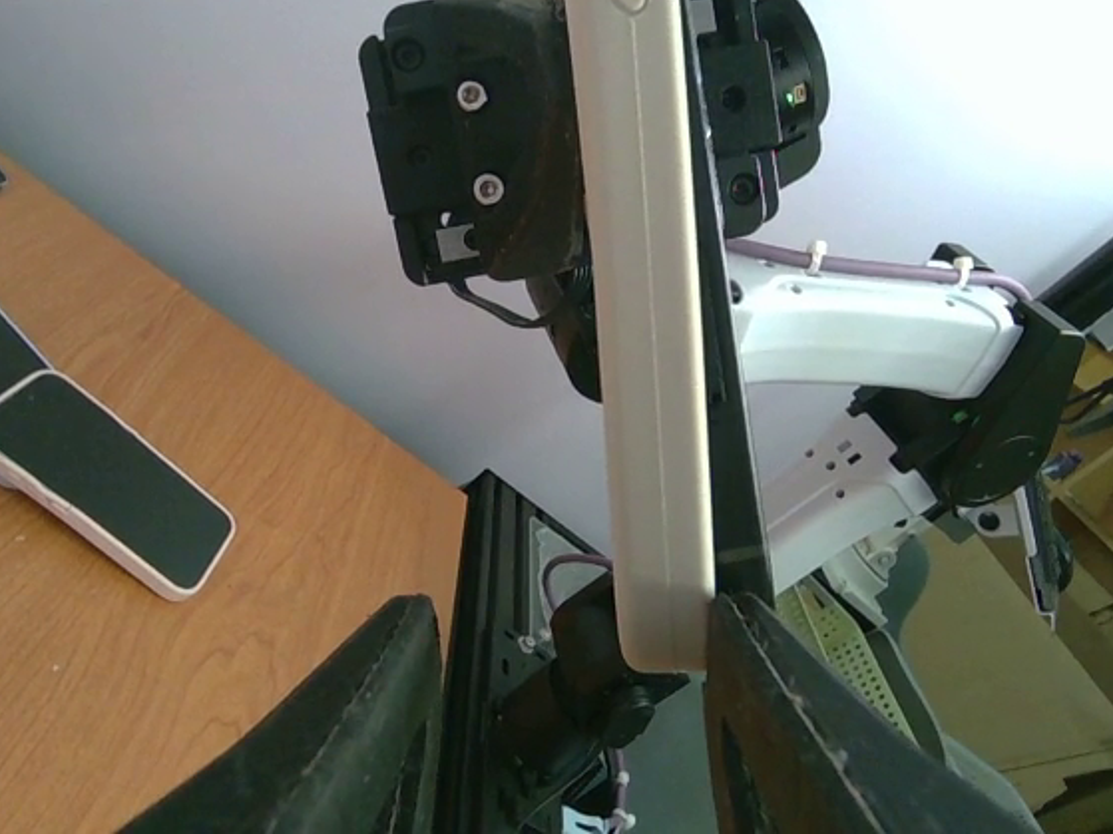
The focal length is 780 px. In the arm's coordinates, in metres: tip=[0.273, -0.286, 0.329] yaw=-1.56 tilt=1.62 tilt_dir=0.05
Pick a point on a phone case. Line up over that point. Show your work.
Phone case: at (16, 476)
Where the gripper would land: (568, 643)
Error right in the picture ≈ -0.122 m
Error up in the picture ≈ 0.275 m
Picture right, in the arm's axes = (cos(yaw), sin(yaw)) = (cos(-1.56), sin(-1.56)) = (0.011, -1.000)
Picture up, in the arm's axes = (-sin(yaw), cos(yaw)) = (1.000, 0.011)
Move = error right * picture right + error up * picture up = -0.122 * (0.011, -1.000) + 0.275 * (1.000, 0.011) = (0.274, 0.125) m
New position = tip + move = (0.273, -0.286) + (0.274, 0.125) = (0.547, -0.161) m
Distance to move = sqrt(0.274^2 + 0.125^2) = 0.301 m
Already lined up (within 0.02 m)? 0.301 >= 0.02, so no
